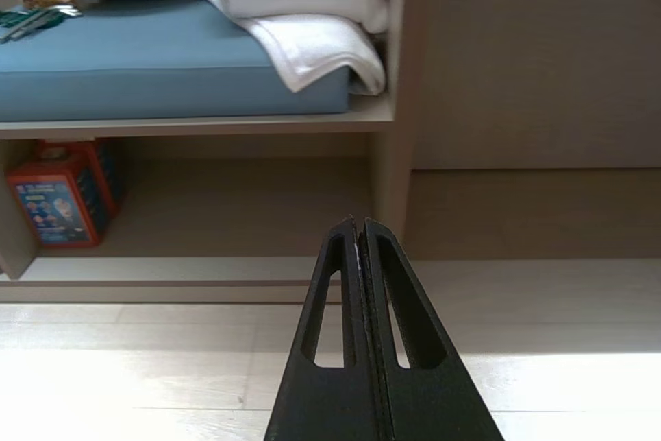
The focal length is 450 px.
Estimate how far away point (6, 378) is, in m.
0.853
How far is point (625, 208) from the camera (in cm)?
118.5
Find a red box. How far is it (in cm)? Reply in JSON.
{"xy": [54, 189], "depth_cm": 92.0}
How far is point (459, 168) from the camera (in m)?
1.334
